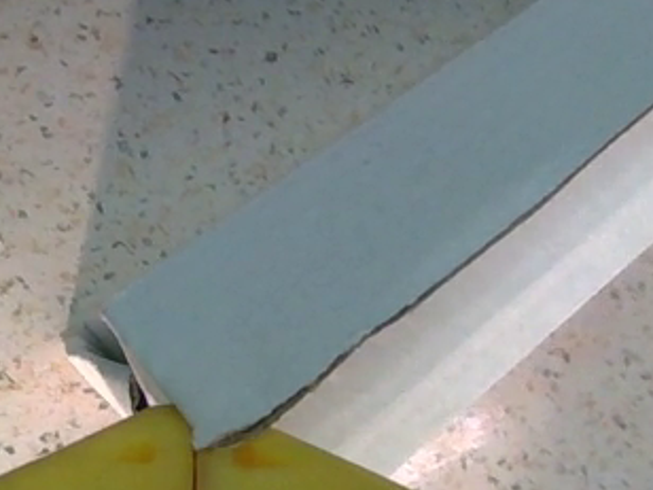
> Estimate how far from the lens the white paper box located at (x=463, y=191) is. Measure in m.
Along the camera's viewing axis, the white paper box located at (x=463, y=191) is 0.122 metres out.
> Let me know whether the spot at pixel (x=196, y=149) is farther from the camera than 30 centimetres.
No
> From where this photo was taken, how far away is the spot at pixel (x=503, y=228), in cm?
From the lens, the spot at pixel (x=503, y=228) is about 11.8 centimetres away.
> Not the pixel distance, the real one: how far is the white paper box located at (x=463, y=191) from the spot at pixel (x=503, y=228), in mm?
A straight line from the white paper box located at (x=463, y=191) to the spot at pixel (x=503, y=228) would be 8 millimetres long.
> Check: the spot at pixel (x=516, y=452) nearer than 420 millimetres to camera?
Yes
